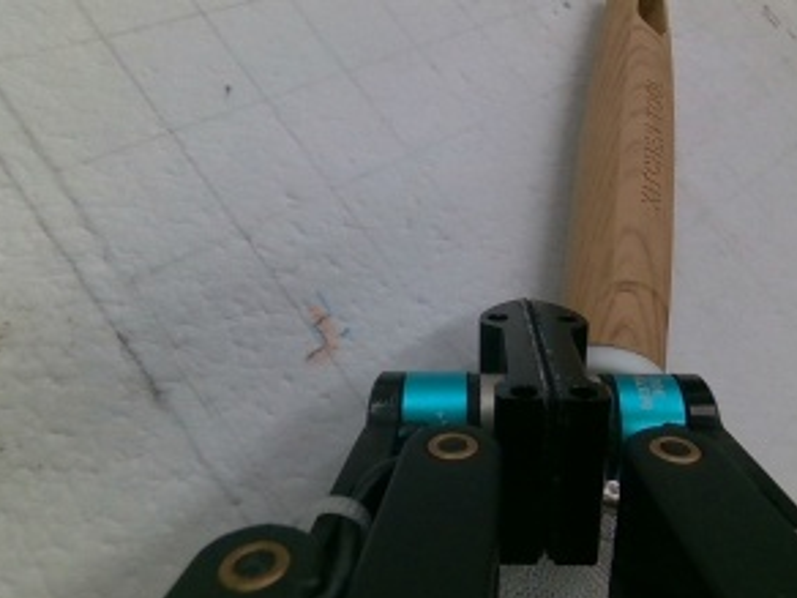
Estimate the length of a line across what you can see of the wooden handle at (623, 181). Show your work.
Actual span ≈ 2.1 cm
Opposite edges: (576, 178), (671, 184)
Span in the image = √((671 − 576)² + (184 − 178)²) = 95 px
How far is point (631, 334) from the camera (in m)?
0.100
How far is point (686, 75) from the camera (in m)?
0.170
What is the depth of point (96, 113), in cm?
10.5
